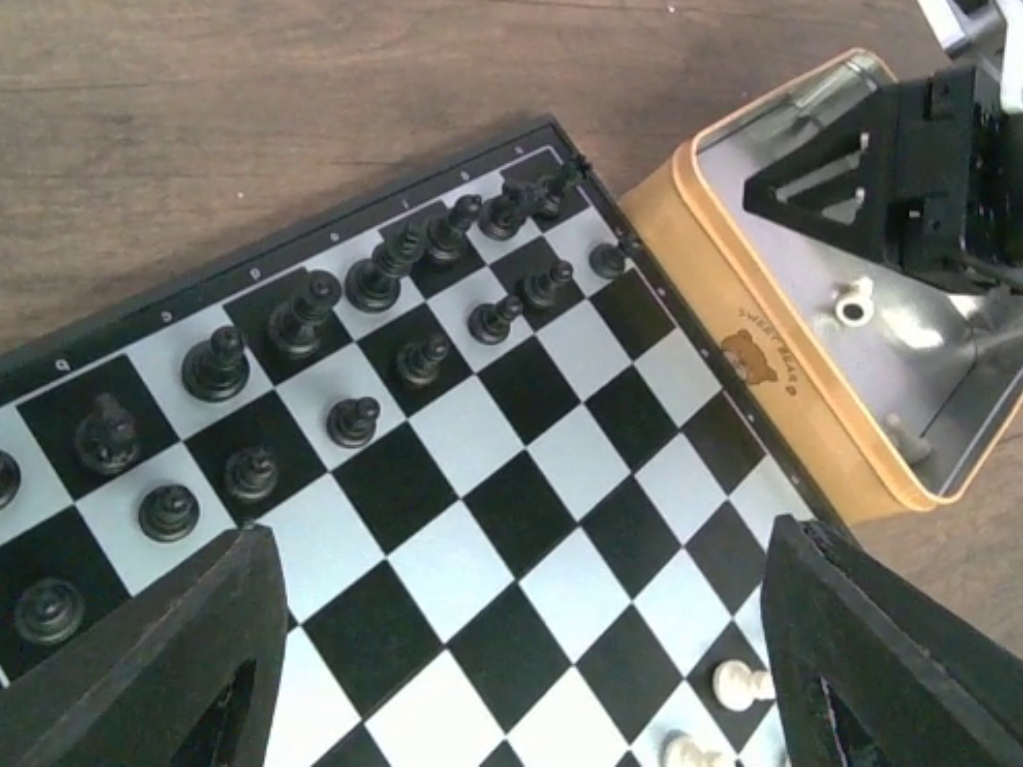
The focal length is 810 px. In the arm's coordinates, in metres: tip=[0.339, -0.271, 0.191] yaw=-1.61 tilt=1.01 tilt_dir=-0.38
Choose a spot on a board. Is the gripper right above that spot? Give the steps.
Board: pixel (523, 575)
Where the gripper would land: (241, 655)
Offset right in the picture ≈ 0.083 m
Offset up in the picture ≈ 0.025 m
Picture right, in the arm's axes = (cos(yaw), sin(yaw)) = (cos(-1.61), sin(-1.61)) = (-0.039, -0.999)
Picture up, in the arm's axes = (-sin(yaw), cos(yaw)) = (0.999, -0.039)
Move = offset right × picture right + offset up × picture up = 0.083 × (-0.039, -0.999) + 0.025 × (0.999, -0.039) = (0.022, -0.084) m
Target = tip + move = (0.339, -0.271) + (0.022, -0.084) = (0.361, -0.355) m
Length of the move = √(0.022² + (-0.084)²) = 0.087 m
Lined up (within 0.02 m)? 0.087 ≥ 0.02, so no
